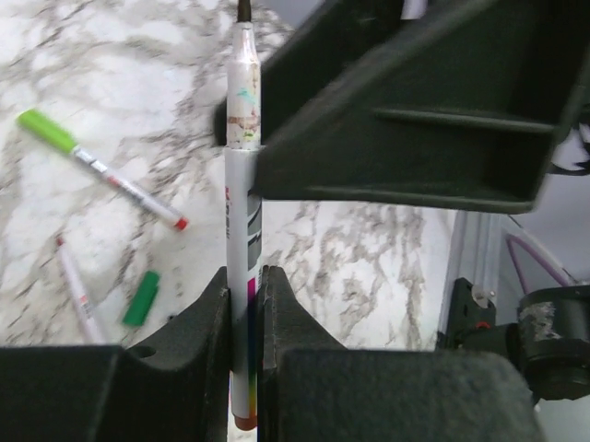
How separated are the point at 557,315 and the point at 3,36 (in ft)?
1.678

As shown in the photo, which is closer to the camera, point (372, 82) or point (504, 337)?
point (372, 82)

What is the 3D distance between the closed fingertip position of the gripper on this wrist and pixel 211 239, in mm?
189

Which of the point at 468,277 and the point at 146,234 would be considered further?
the point at 468,277

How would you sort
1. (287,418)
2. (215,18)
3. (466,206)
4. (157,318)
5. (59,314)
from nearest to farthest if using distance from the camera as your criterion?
1. (287,418)
2. (466,206)
3. (59,314)
4. (157,318)
5. (215,18)

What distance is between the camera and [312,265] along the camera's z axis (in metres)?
0.382

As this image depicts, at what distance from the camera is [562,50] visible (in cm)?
10.4

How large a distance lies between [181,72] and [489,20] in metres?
0.338

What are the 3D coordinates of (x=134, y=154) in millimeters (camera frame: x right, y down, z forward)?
(-132, -55, 319)

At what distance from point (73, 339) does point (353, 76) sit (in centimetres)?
23.7

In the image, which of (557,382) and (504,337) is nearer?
(557,382)

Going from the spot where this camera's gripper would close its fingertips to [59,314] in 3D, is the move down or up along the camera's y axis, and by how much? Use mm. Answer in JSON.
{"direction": "down", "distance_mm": 39}

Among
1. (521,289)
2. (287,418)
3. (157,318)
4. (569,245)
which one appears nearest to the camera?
(287,418)

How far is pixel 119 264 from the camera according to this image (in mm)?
277

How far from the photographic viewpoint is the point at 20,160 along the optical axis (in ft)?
0.871

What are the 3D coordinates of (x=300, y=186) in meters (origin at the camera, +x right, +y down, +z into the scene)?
(0.001, -0.009, 0.105)

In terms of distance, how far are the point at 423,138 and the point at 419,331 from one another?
1.198 feet

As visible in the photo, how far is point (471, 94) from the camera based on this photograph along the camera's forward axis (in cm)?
11.1

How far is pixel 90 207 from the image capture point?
0.281 meters

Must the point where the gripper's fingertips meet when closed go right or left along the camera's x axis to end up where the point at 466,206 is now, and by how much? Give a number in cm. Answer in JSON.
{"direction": "right", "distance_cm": 6.5}

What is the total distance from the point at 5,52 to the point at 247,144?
0.303 metres

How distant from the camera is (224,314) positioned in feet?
0.310

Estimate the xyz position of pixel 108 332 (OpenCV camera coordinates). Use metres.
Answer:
(-0.124, 0.074, 0.255)

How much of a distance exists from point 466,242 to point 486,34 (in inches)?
19.54

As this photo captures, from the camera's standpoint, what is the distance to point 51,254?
0.254 metres

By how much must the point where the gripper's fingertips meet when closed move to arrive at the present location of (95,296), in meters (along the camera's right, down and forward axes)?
(-0.118, 0.031, 0.111)

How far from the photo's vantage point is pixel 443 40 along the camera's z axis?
10.0 centimetres
